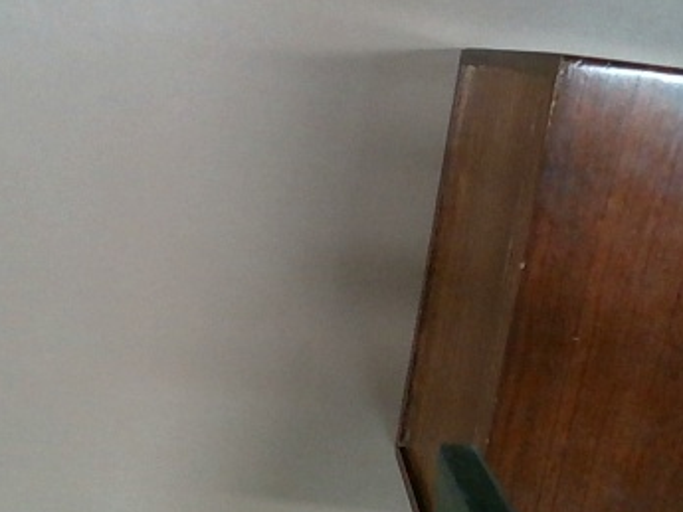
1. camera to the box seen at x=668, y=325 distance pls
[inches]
17.6 in
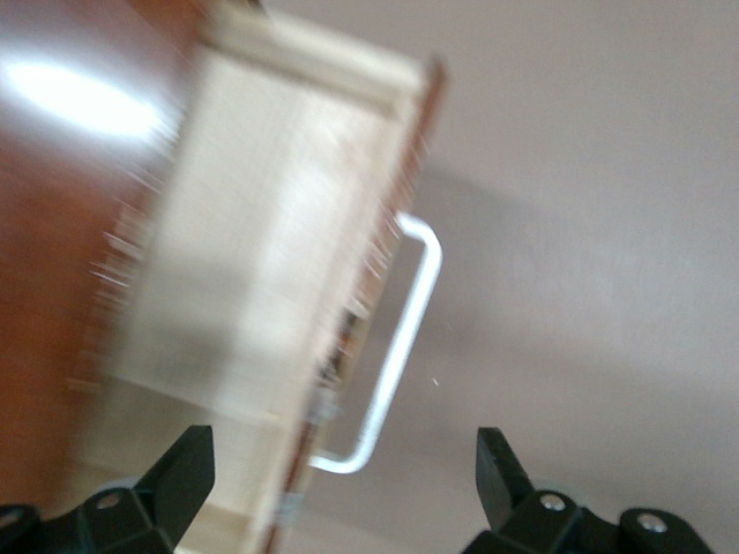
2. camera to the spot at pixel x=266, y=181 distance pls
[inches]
11.1 in
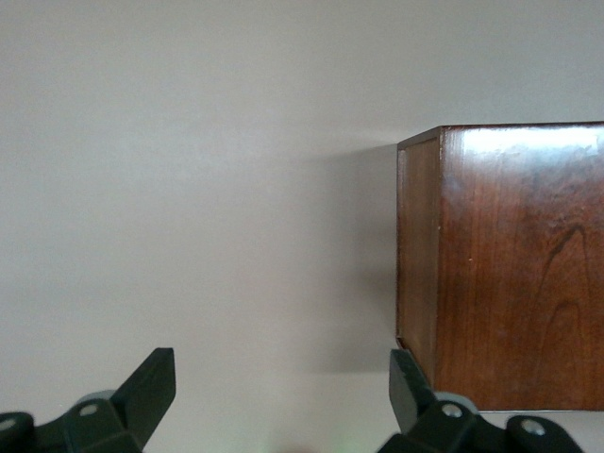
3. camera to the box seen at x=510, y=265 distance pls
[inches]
16.5 in
